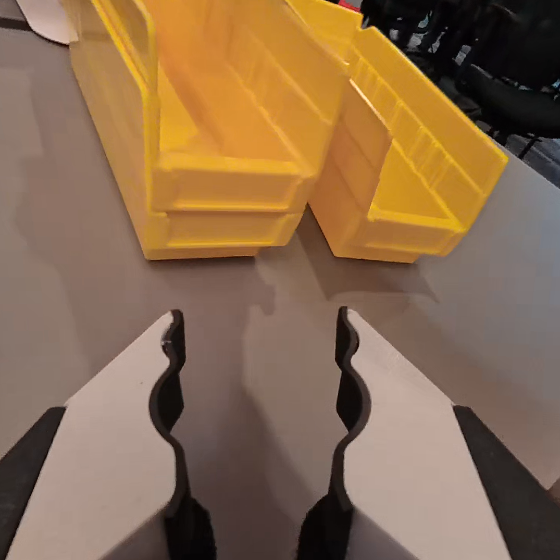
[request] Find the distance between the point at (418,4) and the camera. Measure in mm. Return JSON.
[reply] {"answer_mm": 2919}
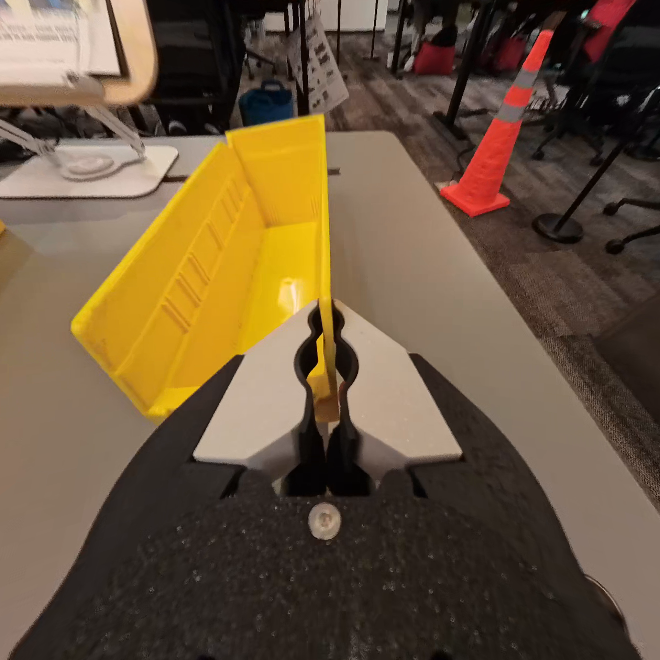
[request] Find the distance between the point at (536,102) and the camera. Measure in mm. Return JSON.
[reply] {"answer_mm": 2733}
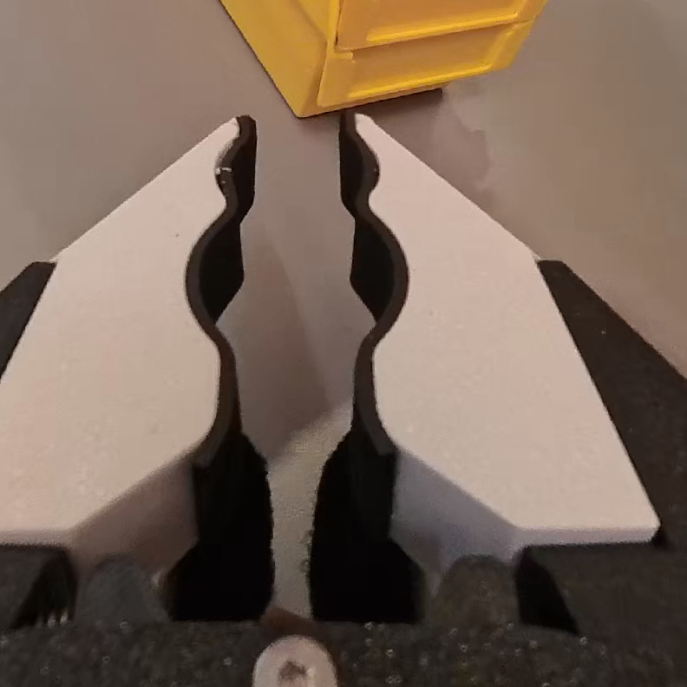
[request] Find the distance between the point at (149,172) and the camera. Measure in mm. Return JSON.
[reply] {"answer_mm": 241}
